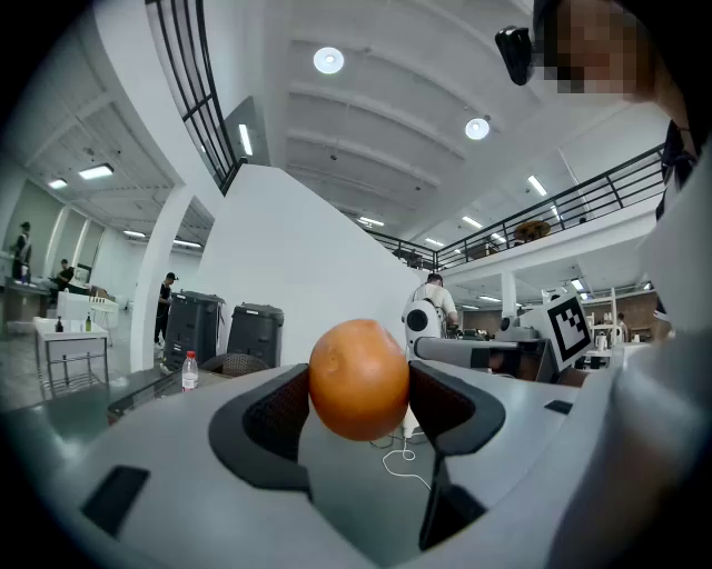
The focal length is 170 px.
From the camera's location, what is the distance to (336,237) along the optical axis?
111.49 inches

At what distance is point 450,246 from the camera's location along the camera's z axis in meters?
5.370

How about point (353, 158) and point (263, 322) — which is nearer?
point (263, 322)

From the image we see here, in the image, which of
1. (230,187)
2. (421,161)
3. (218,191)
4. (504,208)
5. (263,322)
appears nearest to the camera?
(263,322)

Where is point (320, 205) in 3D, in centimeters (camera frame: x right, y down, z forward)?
(-65.5, -143.4, 284.2)

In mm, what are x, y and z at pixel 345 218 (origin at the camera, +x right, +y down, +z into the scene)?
(-213, -1198, 2936)

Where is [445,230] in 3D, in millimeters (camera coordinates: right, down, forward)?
(4129, -2500, 7129)

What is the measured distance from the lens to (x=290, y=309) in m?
2.444

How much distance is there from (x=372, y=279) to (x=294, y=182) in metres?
2.325

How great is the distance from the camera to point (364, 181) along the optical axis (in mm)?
5819

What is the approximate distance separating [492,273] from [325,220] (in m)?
4.035

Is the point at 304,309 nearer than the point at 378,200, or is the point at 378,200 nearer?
the point at 304,309

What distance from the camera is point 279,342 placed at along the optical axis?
1847 mm

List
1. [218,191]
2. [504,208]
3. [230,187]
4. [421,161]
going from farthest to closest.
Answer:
[504,208] > [421,161] > [230,187] > [218,191]

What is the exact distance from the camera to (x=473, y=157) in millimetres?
3961

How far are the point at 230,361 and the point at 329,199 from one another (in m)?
7.344

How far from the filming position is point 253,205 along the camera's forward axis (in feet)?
8.157

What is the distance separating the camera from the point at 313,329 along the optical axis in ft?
8.173

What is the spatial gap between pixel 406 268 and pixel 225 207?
3507 mm

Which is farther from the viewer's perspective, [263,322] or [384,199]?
[384,199]

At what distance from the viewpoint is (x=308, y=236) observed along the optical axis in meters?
2.694

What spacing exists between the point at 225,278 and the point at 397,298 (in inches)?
114.37

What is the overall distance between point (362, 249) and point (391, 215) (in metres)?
5.533
